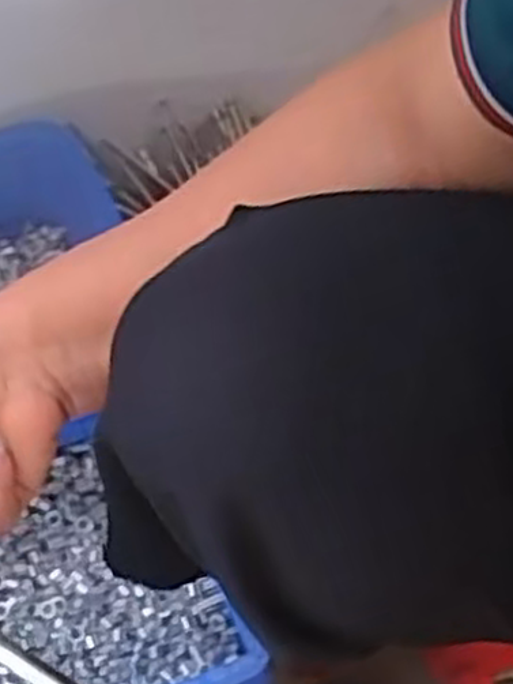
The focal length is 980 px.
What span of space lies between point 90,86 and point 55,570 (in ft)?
1.154

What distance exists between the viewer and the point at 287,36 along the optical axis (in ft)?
2.680

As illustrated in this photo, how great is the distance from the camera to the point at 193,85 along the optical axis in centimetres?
81.3

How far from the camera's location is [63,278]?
1.479 feet

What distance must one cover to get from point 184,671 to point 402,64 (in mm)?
417

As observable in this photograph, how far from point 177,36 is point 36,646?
453 millimetres

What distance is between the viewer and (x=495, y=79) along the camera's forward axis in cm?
36.4

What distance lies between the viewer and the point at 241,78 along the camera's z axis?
2.721ft

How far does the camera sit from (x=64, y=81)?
75.1 centimetres

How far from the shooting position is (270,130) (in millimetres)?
459

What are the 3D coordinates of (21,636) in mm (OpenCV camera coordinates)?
(-167, 208, 676)

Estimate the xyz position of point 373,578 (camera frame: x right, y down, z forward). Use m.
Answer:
(0.045, 0.091, 0.366)

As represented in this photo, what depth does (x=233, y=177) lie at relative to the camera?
1.485ft

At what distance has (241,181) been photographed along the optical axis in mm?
450

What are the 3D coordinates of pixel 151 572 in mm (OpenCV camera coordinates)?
(-57, 126, 526)

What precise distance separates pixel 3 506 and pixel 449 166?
0.800ft

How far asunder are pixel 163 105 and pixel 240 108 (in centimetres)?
6.5
